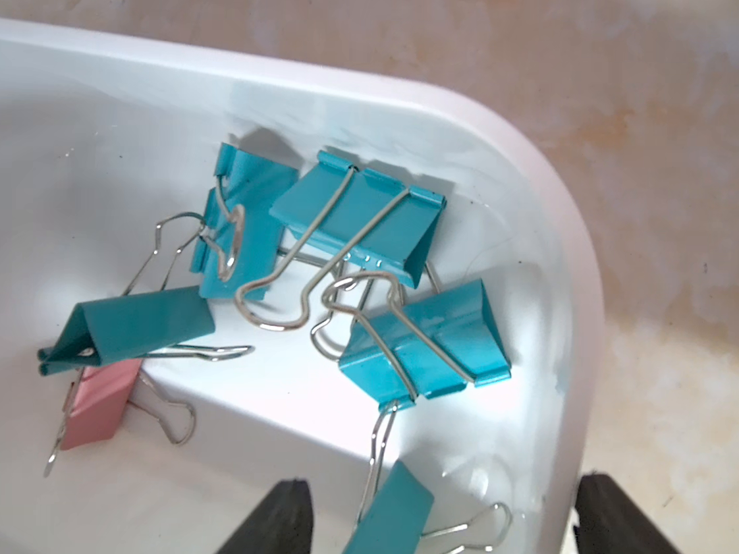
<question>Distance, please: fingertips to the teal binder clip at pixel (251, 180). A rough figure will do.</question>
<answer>14 centimeters</answer>
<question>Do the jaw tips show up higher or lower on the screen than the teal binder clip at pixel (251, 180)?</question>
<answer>lower</answer>
